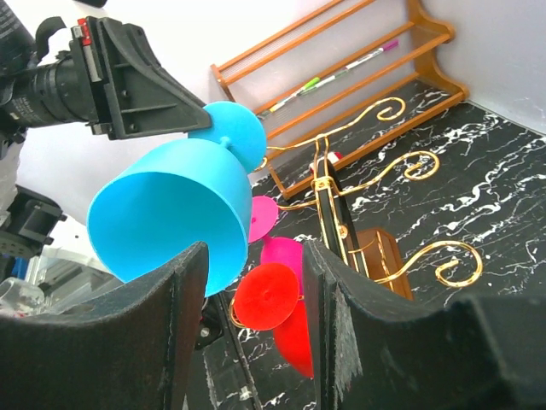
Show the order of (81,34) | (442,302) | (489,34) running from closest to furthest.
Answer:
(81,34)
(442,302)
(489,34)

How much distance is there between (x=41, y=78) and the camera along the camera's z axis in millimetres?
298

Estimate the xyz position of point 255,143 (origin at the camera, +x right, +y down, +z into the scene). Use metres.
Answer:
(-0.017, -0.060, 0.309)

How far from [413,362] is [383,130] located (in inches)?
33.09

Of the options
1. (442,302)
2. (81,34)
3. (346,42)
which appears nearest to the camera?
(81,34)

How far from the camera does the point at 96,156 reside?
2.568 ft

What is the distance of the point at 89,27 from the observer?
26.8cm

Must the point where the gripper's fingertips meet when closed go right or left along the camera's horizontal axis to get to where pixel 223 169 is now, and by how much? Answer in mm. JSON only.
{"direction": "left", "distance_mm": 20}

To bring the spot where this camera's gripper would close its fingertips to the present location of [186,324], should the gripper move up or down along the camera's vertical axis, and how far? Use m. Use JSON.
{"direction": "down", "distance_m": 0.019}

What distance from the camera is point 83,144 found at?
0.758m

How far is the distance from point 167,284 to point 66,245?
53.3 centimetres

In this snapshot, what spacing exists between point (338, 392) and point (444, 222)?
1.984 feet

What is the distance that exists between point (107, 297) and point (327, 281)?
0.057 m

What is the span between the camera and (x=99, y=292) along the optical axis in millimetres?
910

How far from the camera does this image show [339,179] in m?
0.784

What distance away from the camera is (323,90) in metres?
0.798

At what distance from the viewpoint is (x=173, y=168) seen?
0.159 m

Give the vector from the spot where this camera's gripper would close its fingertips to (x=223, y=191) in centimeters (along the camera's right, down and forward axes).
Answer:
(-1.7, -2.5, 2.0)

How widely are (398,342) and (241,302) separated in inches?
12.58

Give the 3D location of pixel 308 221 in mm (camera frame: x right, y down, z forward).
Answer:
(77, 30, 747)

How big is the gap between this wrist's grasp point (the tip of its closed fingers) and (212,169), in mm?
54

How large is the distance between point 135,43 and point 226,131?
113 millimetres

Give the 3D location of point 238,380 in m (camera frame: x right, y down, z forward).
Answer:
(-0.062, 0.305, 0.592)

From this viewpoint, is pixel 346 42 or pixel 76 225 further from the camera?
pixel 346 42

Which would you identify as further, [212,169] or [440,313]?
[212,169]

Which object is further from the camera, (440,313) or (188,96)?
(188,96)

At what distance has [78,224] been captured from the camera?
0.563 metres
